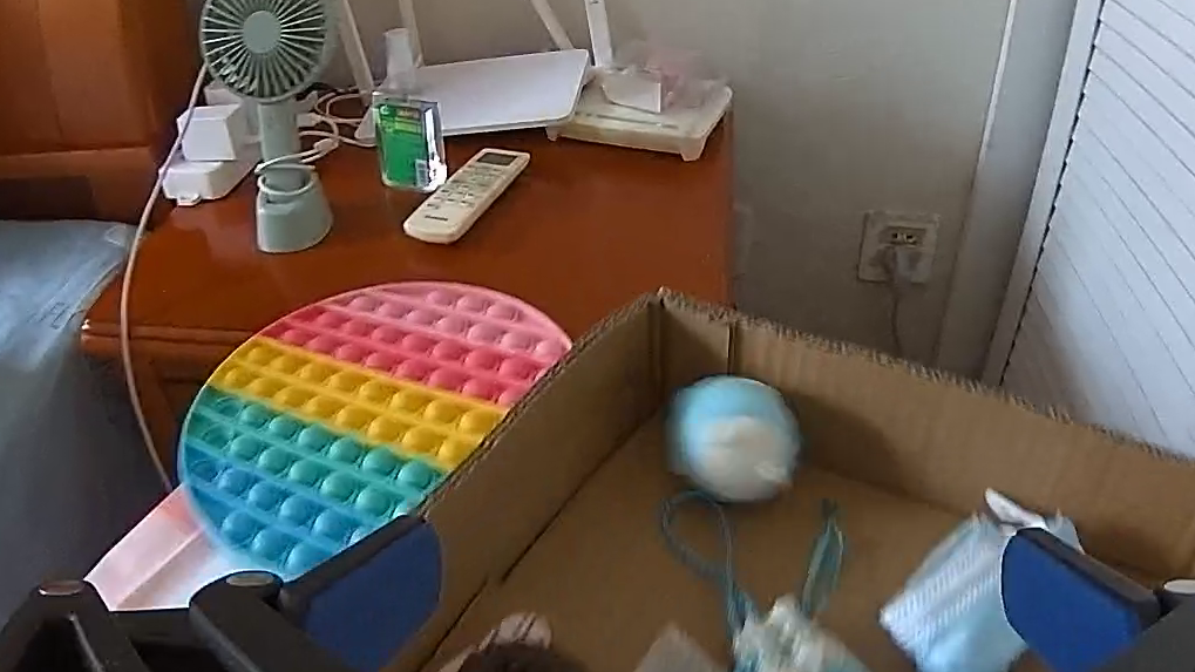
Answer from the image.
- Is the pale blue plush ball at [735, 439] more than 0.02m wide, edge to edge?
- Yes.
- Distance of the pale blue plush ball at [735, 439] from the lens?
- About 32.5cm.
